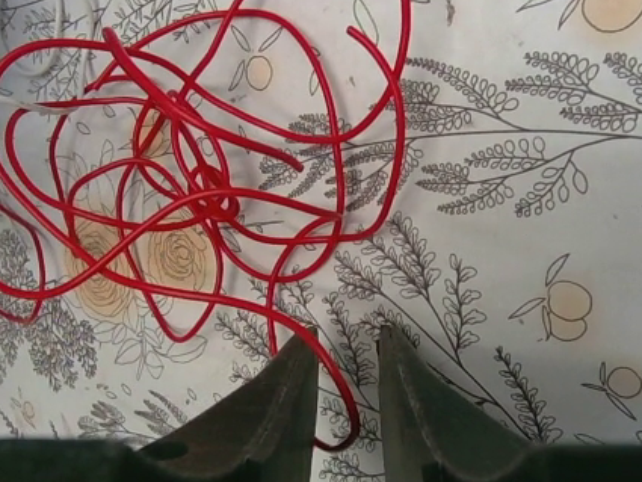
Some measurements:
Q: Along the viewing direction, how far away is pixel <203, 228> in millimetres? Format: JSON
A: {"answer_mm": 183}
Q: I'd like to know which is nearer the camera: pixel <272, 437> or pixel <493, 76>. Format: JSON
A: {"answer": "pixel <272, 437>"}
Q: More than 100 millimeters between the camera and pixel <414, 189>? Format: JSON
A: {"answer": true}
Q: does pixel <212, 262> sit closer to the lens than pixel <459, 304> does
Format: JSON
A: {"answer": false}
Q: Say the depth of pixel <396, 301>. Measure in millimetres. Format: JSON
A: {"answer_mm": 149}
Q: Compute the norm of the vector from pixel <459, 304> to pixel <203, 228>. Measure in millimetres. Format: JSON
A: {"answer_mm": 84}
